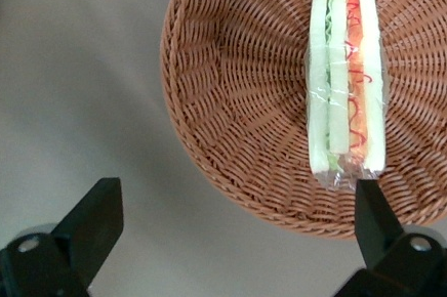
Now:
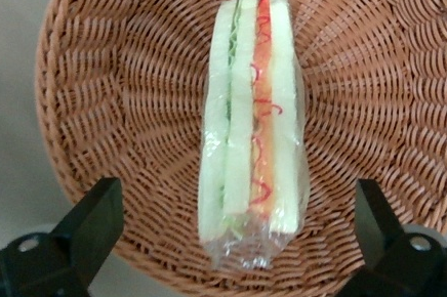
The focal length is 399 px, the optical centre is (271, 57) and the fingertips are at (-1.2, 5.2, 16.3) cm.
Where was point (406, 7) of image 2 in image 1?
out of view
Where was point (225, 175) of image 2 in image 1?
[329, 125]
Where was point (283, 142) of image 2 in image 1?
[374, 104]
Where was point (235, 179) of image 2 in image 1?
[337, 129]
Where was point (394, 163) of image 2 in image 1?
[444, 129]
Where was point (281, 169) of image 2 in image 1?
[373, 123]
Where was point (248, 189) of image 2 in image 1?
[348, 136]
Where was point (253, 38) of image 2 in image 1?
[346, 20]
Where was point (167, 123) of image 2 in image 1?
[257, 85]
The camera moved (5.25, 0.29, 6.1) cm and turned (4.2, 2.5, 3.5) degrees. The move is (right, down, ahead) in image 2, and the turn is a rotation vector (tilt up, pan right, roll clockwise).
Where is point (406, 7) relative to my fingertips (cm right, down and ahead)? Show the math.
In image 1: out of view, so can't triangulate
Depth ≈ 25.9 cm
Right of the camera = (x - centre x) * depth / focal length = (406 - 271) * 25.9 / 399 = 8.8 cm
Down from the camera = (y - centre y) * depth / focal length = (7 - 57) * 25.9 / 399 = -3.2 cm
From the fingertips = (right, down, depth) - fingertips = (8.8, -3.2, 25.9) - (-1.2, 5.2, 16.3) = (10.0, -8.4, 9.6) cm
Is that point where the fingertips would close? no
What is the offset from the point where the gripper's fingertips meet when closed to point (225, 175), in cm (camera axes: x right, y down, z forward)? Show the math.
In image 1: (329, 125)
Lens distortion: small
Corrected for the turn = (329, 125) rotated by (-4.2, -2.5, -3.5) degrees = (317, 152)
Shift in x = 317 - 225 = 92 px
Pixels from centre = 317 - 271 = 46 px
Depth = (focal length * move right - pixels from centre * move ahead) / shift = (399 * 5.25 - 46 * 6.1) / 92 = (2094.75 - 280.6) / 92 = 1814.15 / 92 = 19.7 cm
Right of the camera = (x - centre x) * depth / focal length = (225 - 271) * 19.7 / 399 = -2.3 cm
Down from the camera = (y - centre y) * depth / focal length = (175 - 57) * 19.7 / 399 = 5.8 cm
From the fingertips = (right, down, depth) - fingertips = (-2.3, 5.8, 19.7) - (-1.2, 5.2, 16.3) = (-1.1, 0.6, 3.4) cm
Is that point where the fingertips would close? no
